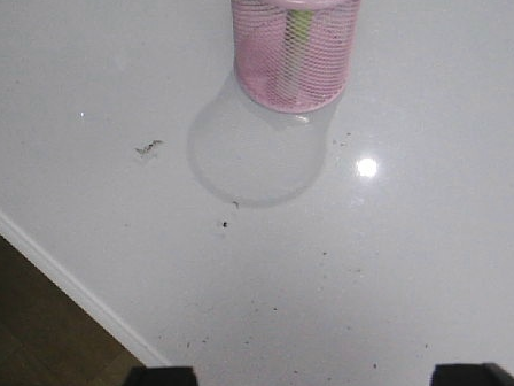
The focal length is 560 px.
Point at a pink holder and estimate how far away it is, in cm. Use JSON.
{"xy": [294, 41], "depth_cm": 32.8}
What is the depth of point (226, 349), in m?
0.326
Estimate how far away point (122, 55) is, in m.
0.402
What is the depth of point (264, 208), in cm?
36.3
